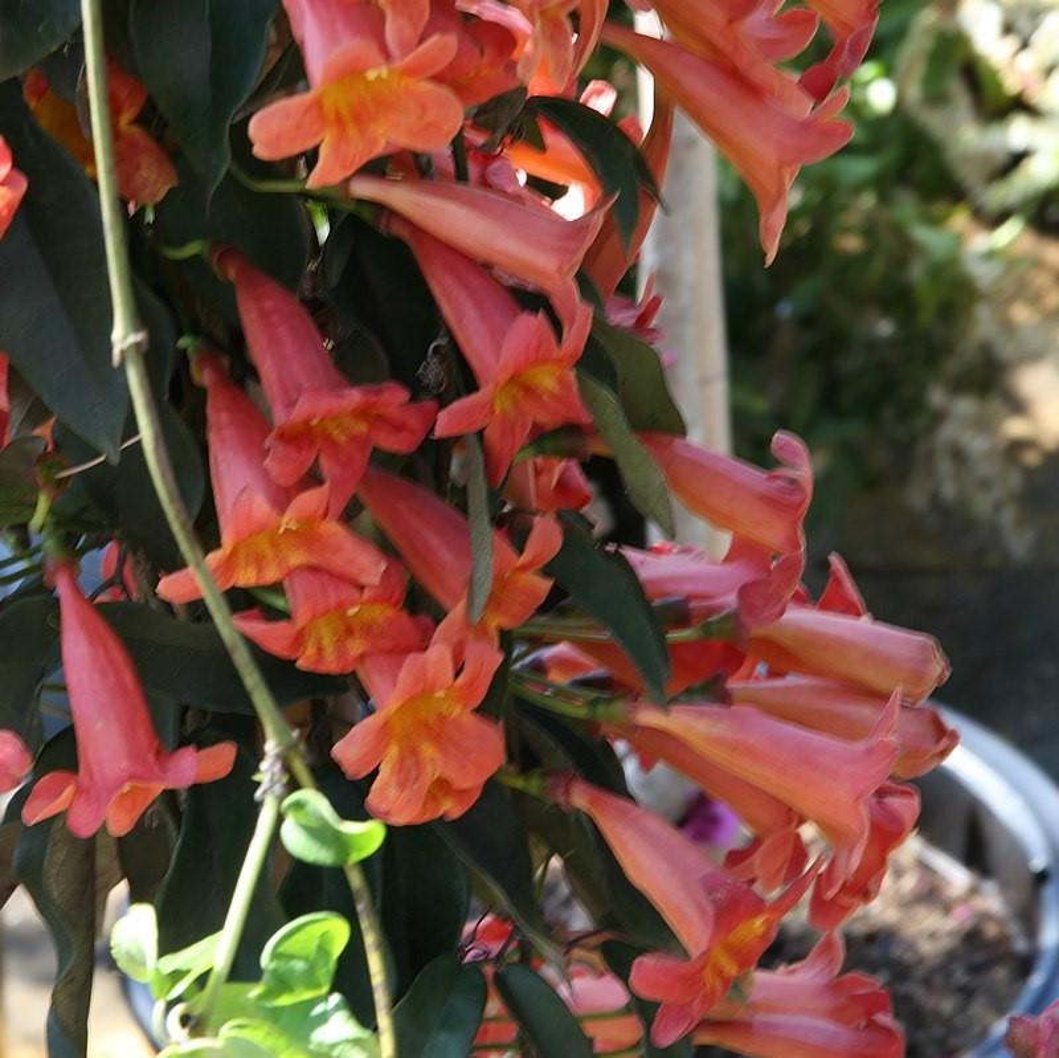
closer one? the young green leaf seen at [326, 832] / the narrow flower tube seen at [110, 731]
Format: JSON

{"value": "young green leaf"}

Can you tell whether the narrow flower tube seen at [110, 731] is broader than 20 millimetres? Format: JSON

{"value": true}

